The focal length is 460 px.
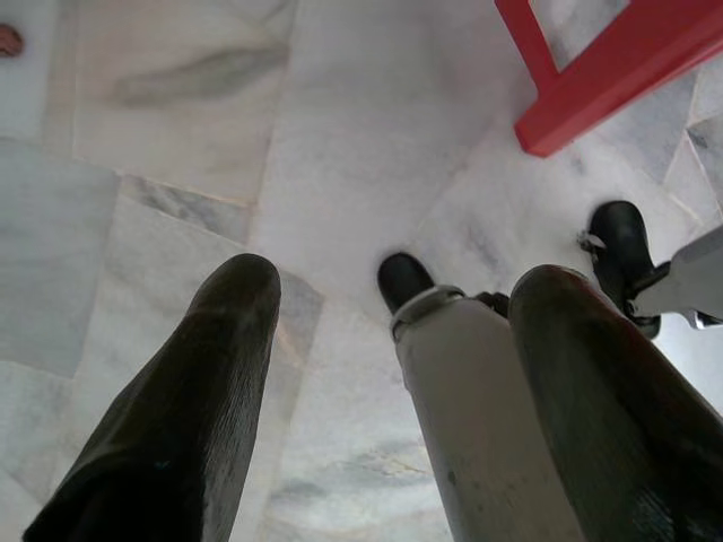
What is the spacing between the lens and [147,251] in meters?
0.656

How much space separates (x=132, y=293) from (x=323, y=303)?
0.281 meters

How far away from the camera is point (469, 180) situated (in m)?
0.621

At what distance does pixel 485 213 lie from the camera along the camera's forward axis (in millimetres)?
626

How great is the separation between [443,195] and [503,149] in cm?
10.0

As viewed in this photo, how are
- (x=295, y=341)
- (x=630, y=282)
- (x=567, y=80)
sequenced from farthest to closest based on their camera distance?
(x=295, y=341) → (x=630, y=282) → (x=567, y=80)

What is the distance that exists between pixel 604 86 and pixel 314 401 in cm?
52.7

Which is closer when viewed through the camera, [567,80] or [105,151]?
[567,80]

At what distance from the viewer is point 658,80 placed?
355 mm

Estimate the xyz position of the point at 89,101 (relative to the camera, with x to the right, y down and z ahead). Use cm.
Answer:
(-38.1, -23.0, 63.3)

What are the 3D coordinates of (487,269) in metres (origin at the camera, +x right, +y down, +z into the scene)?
(0.170, 0.003, 0.635)

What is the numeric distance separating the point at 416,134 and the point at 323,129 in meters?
0.125

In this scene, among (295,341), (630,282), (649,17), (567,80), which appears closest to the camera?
(649,17)

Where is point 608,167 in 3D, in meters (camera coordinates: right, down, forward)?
(0.328, -0.134, 0.613)

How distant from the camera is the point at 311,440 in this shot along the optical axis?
0.676m

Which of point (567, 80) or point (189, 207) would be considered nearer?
point (567, 80)

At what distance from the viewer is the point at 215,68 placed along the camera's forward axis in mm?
618

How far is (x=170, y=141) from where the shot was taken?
634 mm

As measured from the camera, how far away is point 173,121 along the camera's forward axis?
630 millimetres

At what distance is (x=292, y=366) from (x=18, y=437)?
0.449 metres

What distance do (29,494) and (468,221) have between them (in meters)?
0.798

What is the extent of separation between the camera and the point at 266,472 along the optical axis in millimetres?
687

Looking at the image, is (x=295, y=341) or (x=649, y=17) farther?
(x=295, y=341)
